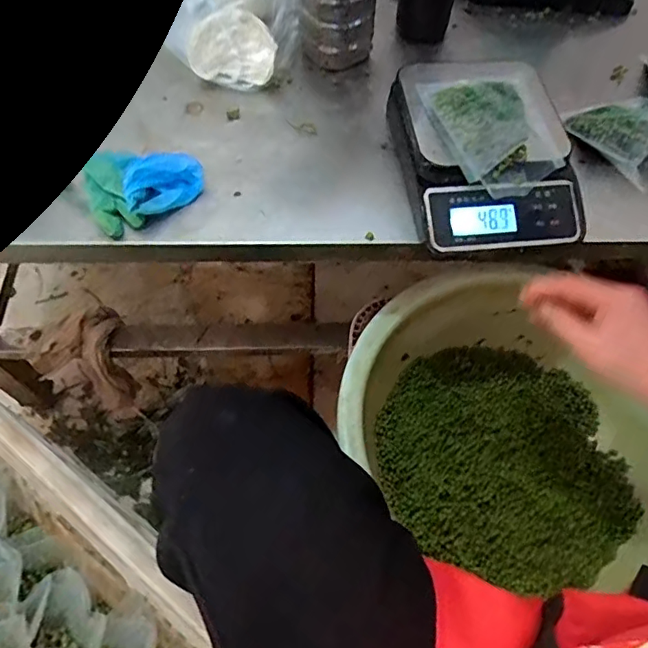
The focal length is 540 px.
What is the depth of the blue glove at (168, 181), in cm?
48.4
